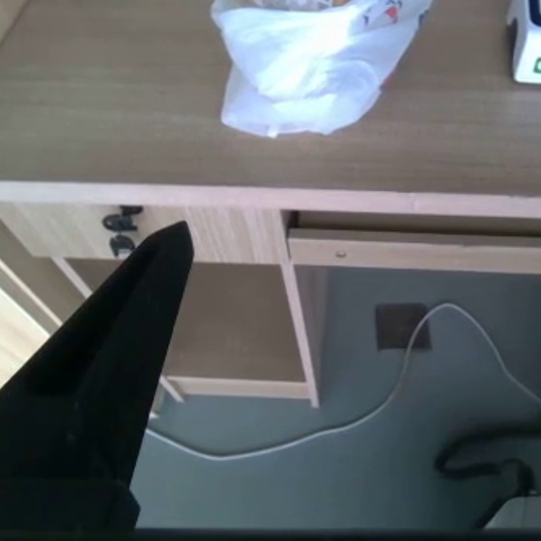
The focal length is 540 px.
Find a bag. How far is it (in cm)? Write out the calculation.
Position in the image: (316, 60)
Edge pixels: (229, 52), (410, 41)
Span in the image = sqrt((410 - 229)^2 + (52 - 41)^2) = 181 px
Actual span: about 14.5 cm
Depth = focal length * actual span / span in the image = 540 * 14.5 / 181 = 43.3 cm
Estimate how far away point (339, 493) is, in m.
0.96
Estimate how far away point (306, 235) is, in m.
0.54
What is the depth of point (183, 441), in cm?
101.4
